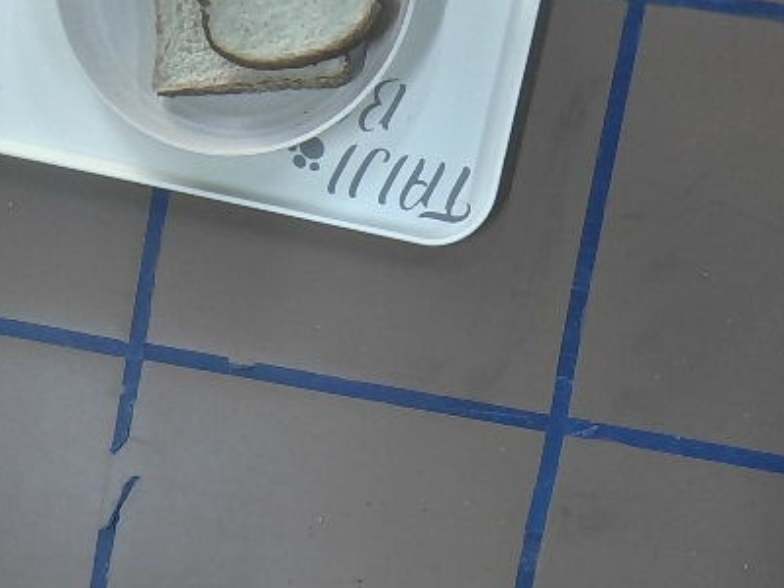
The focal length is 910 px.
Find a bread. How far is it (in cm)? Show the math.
Location: (279, 6)
Opposite edges: (204, 8), (379, 8)
Size in pixels = 379 − 204 = 175 px
Actual size ≈ 9.0 cm
Depth = focal length × actual size / size in pixels = 910 × 9.0 / 175 = 46.8 cm
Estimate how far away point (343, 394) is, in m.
0.521
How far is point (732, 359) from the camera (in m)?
0.504
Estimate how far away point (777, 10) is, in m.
0.490
